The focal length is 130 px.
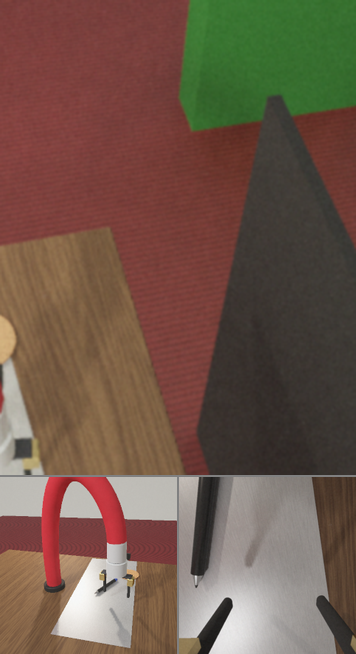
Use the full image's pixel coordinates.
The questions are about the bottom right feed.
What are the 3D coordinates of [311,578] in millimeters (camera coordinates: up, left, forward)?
(-16, -54, 153)

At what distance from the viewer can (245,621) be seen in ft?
0.56

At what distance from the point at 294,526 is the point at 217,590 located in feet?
0.39

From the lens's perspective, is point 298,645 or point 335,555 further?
point 298,645

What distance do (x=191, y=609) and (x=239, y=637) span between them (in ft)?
0.25

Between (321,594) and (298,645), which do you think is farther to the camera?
(298,645)

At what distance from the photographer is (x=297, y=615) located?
166 millimetres

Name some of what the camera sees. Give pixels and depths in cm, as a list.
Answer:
- marker (202, 521): 12.8 cm

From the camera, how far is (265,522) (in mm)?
139

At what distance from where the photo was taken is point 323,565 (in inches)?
5.83

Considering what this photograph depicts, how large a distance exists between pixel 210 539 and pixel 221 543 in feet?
0.04

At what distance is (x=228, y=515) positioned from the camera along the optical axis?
0.14 m

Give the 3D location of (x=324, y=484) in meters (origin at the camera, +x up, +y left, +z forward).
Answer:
(0.081, -0.057, 0.128)

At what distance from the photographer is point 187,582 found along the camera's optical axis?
0.16 m

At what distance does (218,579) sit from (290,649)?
0.475ft

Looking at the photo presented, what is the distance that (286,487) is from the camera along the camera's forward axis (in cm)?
13.0

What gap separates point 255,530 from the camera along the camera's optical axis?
141 mm
